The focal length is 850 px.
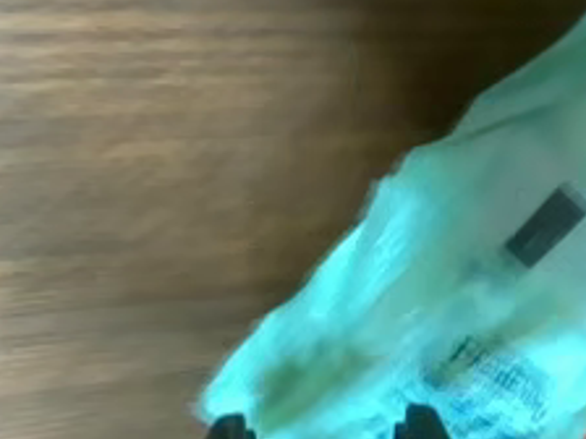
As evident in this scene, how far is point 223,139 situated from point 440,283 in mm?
33

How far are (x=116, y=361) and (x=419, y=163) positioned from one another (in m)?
0.050

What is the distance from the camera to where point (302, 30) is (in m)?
0.104

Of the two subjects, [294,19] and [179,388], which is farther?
[179,388]

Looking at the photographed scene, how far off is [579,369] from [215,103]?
0.195 feet

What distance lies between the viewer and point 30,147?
4.00 inches

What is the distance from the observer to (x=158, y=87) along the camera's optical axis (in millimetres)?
102

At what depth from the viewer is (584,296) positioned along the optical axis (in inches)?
4.27

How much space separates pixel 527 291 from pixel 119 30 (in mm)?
59

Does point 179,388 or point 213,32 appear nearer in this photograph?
point 213,32

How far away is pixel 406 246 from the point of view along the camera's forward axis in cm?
10.4

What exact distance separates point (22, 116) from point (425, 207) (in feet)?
0.159

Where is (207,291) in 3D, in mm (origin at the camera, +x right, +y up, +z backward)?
(-11, -10, -118)

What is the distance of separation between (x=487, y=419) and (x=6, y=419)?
64 millimetres

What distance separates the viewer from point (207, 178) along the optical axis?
11.0 cm

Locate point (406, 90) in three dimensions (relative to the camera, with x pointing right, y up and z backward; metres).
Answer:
(0.015, 0.017, -0.112)

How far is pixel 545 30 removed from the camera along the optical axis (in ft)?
0.372

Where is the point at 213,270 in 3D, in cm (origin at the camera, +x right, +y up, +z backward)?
(-1.1, -0.7, -11.7)

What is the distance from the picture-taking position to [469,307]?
0.106 metres

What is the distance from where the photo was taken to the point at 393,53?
0.357 feet
